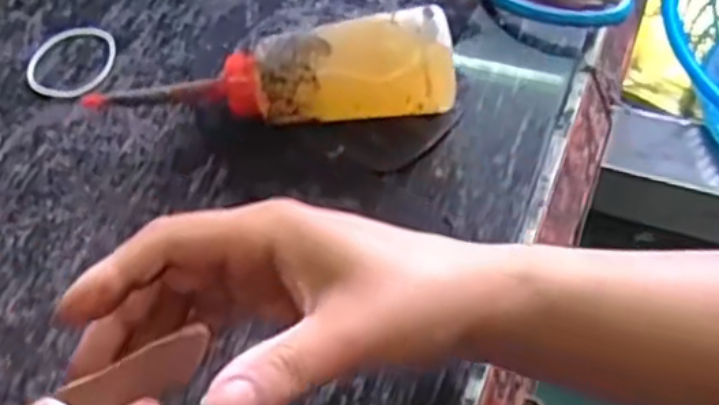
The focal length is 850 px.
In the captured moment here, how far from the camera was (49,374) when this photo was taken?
14.76 inches

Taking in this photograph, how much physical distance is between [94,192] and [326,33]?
0.143 m

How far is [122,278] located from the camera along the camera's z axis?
0.943 feet

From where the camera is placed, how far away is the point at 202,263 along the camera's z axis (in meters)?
0.295

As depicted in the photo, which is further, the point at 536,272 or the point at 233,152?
the point at 233,152

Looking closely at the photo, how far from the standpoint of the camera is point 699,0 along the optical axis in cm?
119.1

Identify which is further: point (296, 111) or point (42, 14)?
point (42, 14)

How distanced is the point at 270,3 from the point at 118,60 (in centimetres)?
9.6

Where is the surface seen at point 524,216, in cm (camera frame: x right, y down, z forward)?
(7.9, 0.6, 41.0)

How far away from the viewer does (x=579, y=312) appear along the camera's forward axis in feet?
1.017

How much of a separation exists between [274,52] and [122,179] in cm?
10.4

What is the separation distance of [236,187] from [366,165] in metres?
0.065

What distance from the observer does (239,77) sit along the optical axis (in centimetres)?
42.4

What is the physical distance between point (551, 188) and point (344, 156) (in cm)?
10.9

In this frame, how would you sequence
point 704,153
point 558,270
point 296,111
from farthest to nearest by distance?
point 704,153 → point 296,111 → point 558,270

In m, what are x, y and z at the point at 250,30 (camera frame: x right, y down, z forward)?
(-0.063, -0.099, 0.488)

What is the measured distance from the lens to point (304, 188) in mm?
418

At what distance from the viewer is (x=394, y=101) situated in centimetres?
41.7

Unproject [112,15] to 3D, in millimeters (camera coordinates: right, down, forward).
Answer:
(-151, -114, 513)

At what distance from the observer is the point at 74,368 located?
0.298m

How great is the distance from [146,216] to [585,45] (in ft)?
0.856

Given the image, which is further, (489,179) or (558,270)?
(489,179)

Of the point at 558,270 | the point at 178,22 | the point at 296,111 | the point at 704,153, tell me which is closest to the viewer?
the point at 558,270
